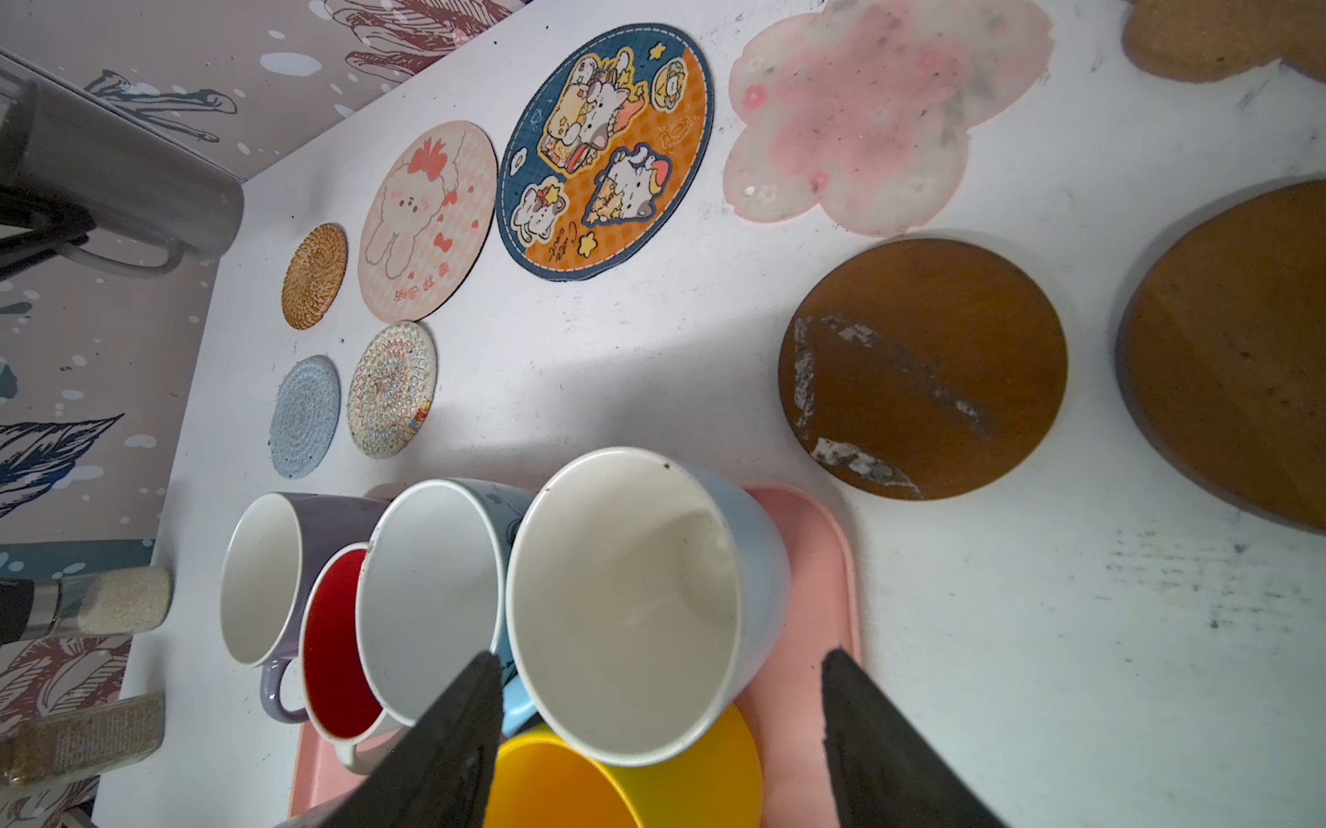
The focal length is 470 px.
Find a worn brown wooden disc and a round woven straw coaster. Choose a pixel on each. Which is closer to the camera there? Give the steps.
Worn brown wooden disc: pixel (923, 360), depth ≈ 20.0 cm
Round woven straw coaster: pixel (394, 383), depth ≈ 37.8 cm
Depths: 20.0 < 37.8
Answer: worn brown wooden disc
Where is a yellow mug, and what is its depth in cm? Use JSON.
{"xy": [632, 791], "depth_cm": 13.0}
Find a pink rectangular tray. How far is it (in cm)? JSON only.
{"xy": [780, 708], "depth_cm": 20.6}
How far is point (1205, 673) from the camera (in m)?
0.15
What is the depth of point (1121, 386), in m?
0.17
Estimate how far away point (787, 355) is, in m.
0.23
